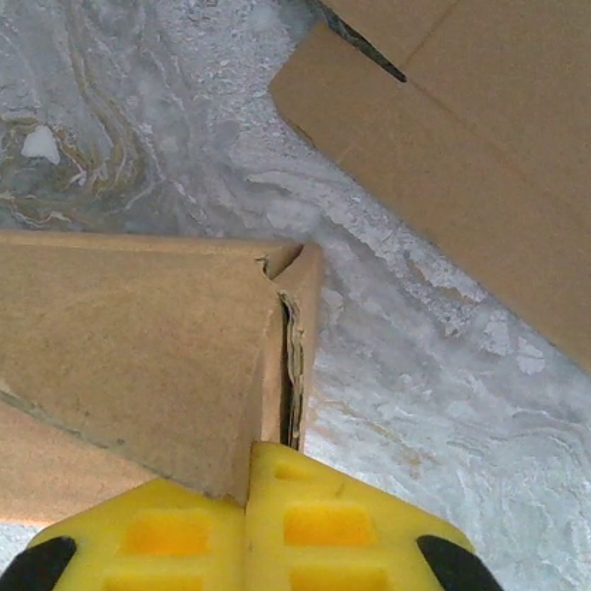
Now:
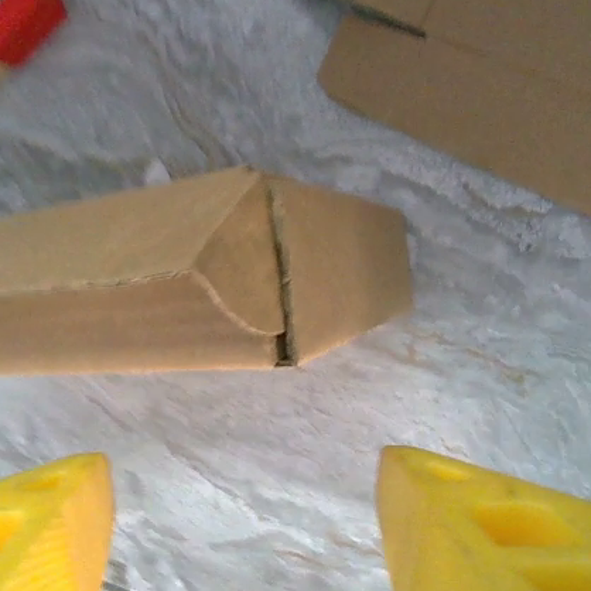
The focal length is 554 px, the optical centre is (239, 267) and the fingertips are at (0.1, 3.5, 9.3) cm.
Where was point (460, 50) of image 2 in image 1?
[436, 107]
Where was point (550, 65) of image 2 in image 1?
[523, 155]
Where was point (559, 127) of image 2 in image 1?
[513, 220]
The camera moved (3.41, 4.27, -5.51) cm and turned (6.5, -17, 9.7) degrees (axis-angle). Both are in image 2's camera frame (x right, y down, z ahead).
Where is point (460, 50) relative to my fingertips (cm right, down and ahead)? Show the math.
Same point in image 1: (436, 107)
Lens distortion: small
Without the rotation = (436, 107) rotated by (-6.5, 17, -9.7) degrees = (608, 104)
Shift in x = 608 - 460 = 148 px
Pixels from centre = 608 - 239 = 369 px
Depth = (focal length · move right - pixels from centre · move ahead) / shift = (554 · 3.41 - 369 · (-5.51)) / 148 = (1889.14 - (-2033.19)) / 148 = 3922.33 / 148 = 26.5 cm
Right of the camera ≈ 10.7 cm
Down from the camera ≈ -10.5 cm
Offset = (right, down, depth) - fingertips = (10.7, -10.5, 26.5) - (0.1, 3.5, 9.3) = (10.6, -14.0, 17.2) cm
If I closed now, would that point be between the fingertips? no
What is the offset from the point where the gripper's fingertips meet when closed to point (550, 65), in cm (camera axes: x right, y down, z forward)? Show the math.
Same point in image 1: (523, 155)
Lens distortion: small
Without the rotation = (523, 155) rotated by (-6.5, 17, -9.7) degrees = (739, 131)
Shift in x = 739 - 550 = 189 px
Pixels from centre = 739 - 239 = 500 px
Depth = (focal length · move right - pixels from centre · move ahead) / shift = (554 · 3.41 - 500 · (-5.51)) / 189 = (1889.14 - (-2755)) / 189 = 4644.14 / 189 = 24.6 cm
Right of the camera ≈ 14.0 cm
Down from the camera ≈ -9.1 cm
Offset = (right, down, depth) - fingertips = (14.0, -9.1, 24.6) - (0.1, 3.5, 9.3) = (13.9, -12.6, 15.3) cm
If I closed now, would that point be between the fingertips? no
